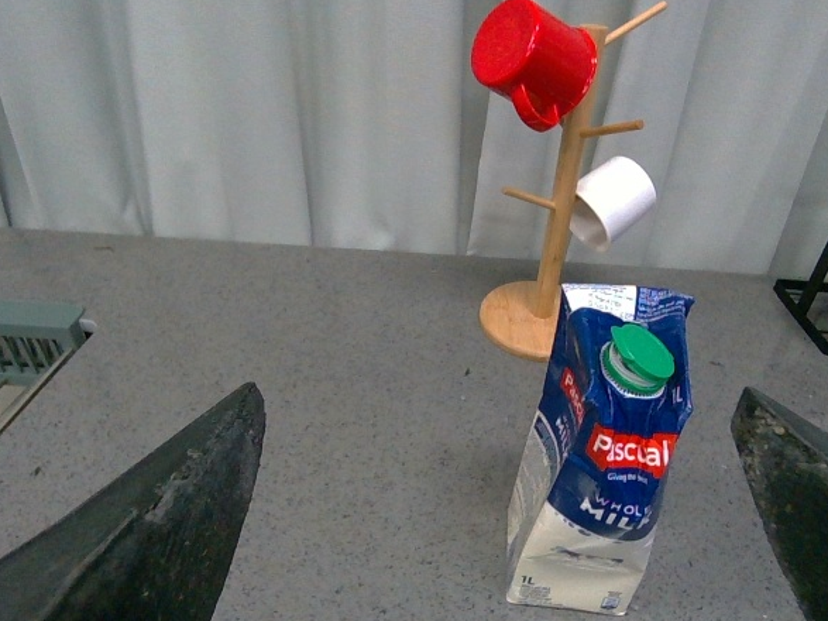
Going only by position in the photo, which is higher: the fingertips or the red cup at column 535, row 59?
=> In the photo, the red cup at column 535, row 59 appears higher than the fingertips.
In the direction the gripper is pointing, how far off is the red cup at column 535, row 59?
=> Around 34.0 cm to go.
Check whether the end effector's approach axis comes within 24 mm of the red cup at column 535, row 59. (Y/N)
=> N
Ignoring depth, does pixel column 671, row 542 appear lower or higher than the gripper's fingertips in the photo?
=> In the photo, pixel column 671, row 542 appears lower than the gripper's fingertips.
